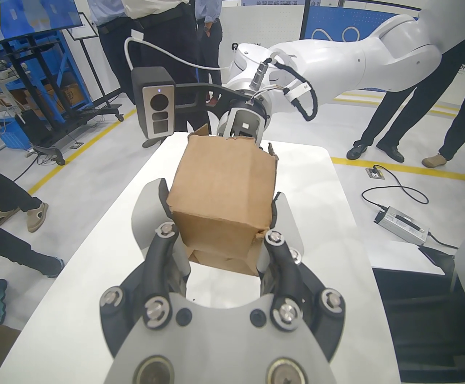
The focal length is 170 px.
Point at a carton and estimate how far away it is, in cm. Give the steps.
Location: (222, 196)
Edges: (170, 189), (271, 211)
Apparent size = sqrt((271 - 170)^2 + (211 - 189)^2) = 103 px
Real size: about 6.6 cm
Depth = focal length * real size / apparent size = 170 * 6.6 / 103 = 10.9 cm
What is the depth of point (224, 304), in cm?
28.6
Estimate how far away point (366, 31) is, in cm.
191.3
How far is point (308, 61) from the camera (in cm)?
23.1
